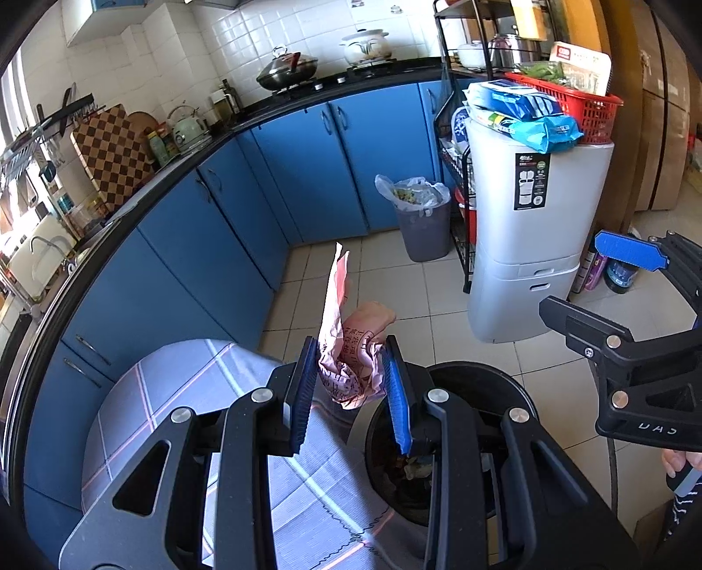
**Work out how far the crumpled pink paper wrapper near (351, 351) is from the camera's viewpoint. Give it in metres.**
About 0.102 m.

**Is the checked cloth near (176, 395) or pixel (231, 251) the nearer one?**
The checked cloth near (176, 395).

**Please give distance of the checked cloth near (176, 395) from pixel (520, 79). Give it in metres.**
About 0.887 m.

**From the camera, how far is the black trash bin near (522, 399)? Give it in metres.**
About 0.271 m.

**Along the viewing direction, how far away is pixel (189, 122)? Give it in metres.**
About 1.030 m.

**Is the camera closer to pixel (480, 198) than to pixel (445, 350)?**
Yes.

**please estimate depth for pixel (234, 158)
Give it in metres.**
About 1.040 m.

